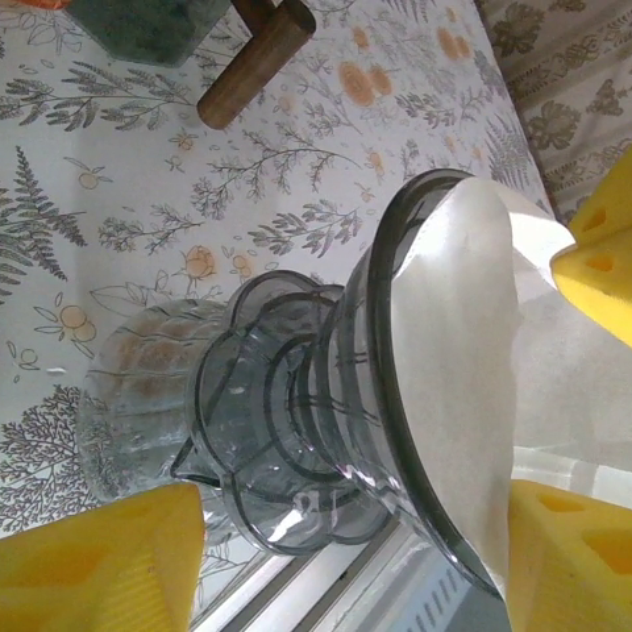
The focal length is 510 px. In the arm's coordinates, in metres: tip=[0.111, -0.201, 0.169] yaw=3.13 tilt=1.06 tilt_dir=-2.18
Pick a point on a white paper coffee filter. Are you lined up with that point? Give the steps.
White paper coffee filter: pixel (570, 369)
Going straight down, the gripper lands at: (58, 507)
Gap right in the image: about 0.072 m
Gap up in the image: about 0.035 m
Image right, in the arm's axes = (cos(yaw), sin(yaw)) = (cos(3.13), sin(3.13)) = (-1.000, 0.012)
Image up, in the arm's axes = (-sin(yaw), cos(yaw)) = (-0.012, -1.000)
Move = gap right * image right + gap up * image up = 0.072 * (-1.000, 0.012) + 0.035 * (-0.012, -1.000) = (-0.072, -0.034) m
Target = tip + move = (0.111, -0.201) + (-0.072, -0.034) = (0.039, -0.235) m
Length of the move = sqrt((-0.072)^2 + (-0.034)^2) = 0.080 m
Lined up (within 0.02 m)? 0.080 >= 0.02, so no
